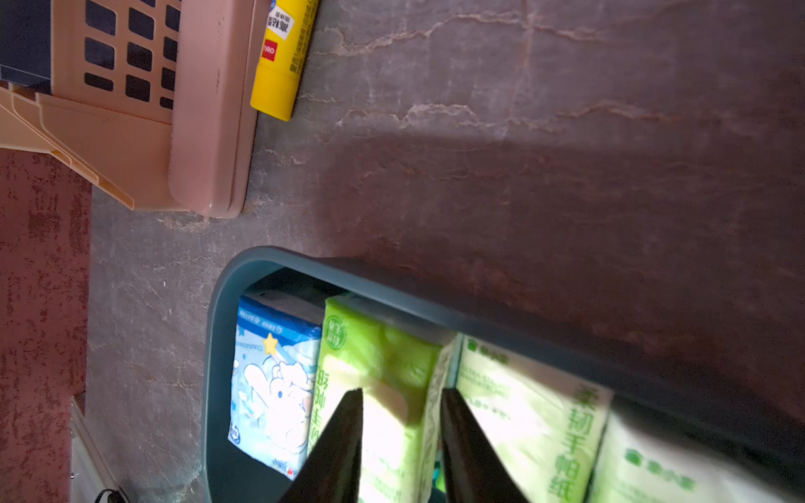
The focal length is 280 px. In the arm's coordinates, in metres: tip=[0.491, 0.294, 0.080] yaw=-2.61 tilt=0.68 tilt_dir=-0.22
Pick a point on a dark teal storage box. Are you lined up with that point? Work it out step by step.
Dark teal storage box: pixel (689, 395)
Spot straight below the gripper: (402, 403)
Offset right in the picture ≈ 0.070 m
Offset up in the picture ≈ 0.024 m
Picture right, in the arm's axes = (cos(yaw), sin(yaw)) = (cos(-2.61), sin(-2.61)) = (-0.862, -0.507)
Picture up, in the arm's axes = (-sin(yaw), cos(yaw)) = (0.507, -0.862)
Move = offset right × picture right + offset up × picture up = 0.070 × (-0.862, -0.507) + 0.024 × (0.507, -0.862) = (-0.048, -0.056) m
New position = tip + move = (0.491, 0.294) + (-0.048, -0.056) = (0.443, 0.238) m
Distance to move = √((-0.048)² + (-0.056)²) = 0.074 m
Lined up (within 0.02 m)? 0.074 ≥ 0.02, so no
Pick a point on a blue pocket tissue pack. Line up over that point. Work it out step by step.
Blue pocket tissue pack: pixel (278, 336)
Spot straight below the gripper: (402, 403)
Offset right in the picture ≈ -0.064 m
Offset up in the picture ≈ 0.011 m
Picture right, in the arm's axes = (cos(yaw), sin(yaw)) = (cos(-2.61), sin(-2.61)) = (-0.862, -0.507)
Picture up, in the arm's axes = (-sin(yaw), cos(yaw)) = (0.507, -0.862)
Move = offset right × picture right + offset up × picture up = -0.064 × (-0.862, -0.507) + 0.011 × (0.507, -0.862) = (0.061, 0.023) m
New position = tip + move = (0.491, 0.294) + (0.061, 0.023) = (0.552, 0.317) m
Distance to move = √(0.061² + 0.023²) = 0.065 m
Lined up already (within 0.02 m)? 0.065 ≥ 0.02, so no
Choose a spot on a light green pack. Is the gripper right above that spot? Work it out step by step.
Light green pack: pixel (387, 351)
Spot straight below the gripper: (402, 403)
Offset right in the picture ≈ -0.006 m
Offset up in the picture ≈ 0.015 m
Picture right, in the arm's axes = (cos(yaw), sin(yaw)) = (cos(-2.61), sin(-2.61)) = (-0.862, -0.507)
Picture up, in the arm's axes = (-sin(yaw), cos(yaw)) = (0.507, -0.862)
Move = offset right × picture right + offset up × picture up = -0.006 × (-0.862, -0.507) + 0.015 × (0.507, -0.862) = (0.013, -0.010) m
New position = tip + move = (0.491, 0.294) + (0.013, -0.010) = (0.504, 0.284) m
Distance to move = √(0.013² + (-0.010)²) = 0.016 m
Lined up (within 0.02 m)? 0.016 < 0.02, so yes
